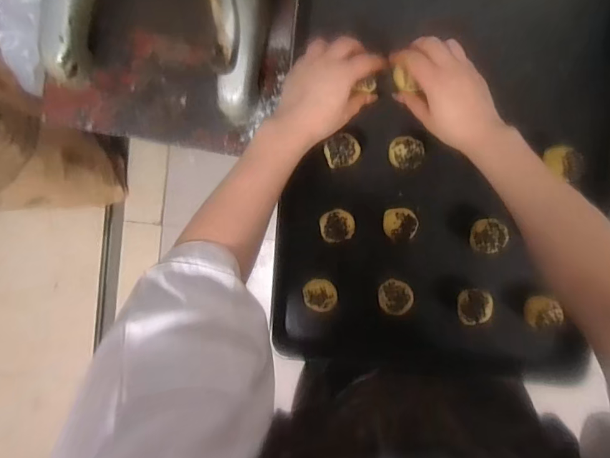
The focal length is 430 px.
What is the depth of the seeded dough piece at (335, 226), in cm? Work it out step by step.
Edges: (319, 226), (355, 226)
Physical size ≈ 4.4 cm
Size in pixels = 355 - 319 = 36 px
Distance from the camera = focal length × physical size / size in pixels = 430 × 4.4 / 36 = 52.6 cm
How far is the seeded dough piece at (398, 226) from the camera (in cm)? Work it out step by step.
Edges: (382, 224), (418, 224)
Physical size ≈ 4.4 cm
Size in pixels = 418 - 382 = 36 px
Distance from the camera = focal length × physical size / size in pixels = 430 × 4.4 / 36 = 52.6 cm
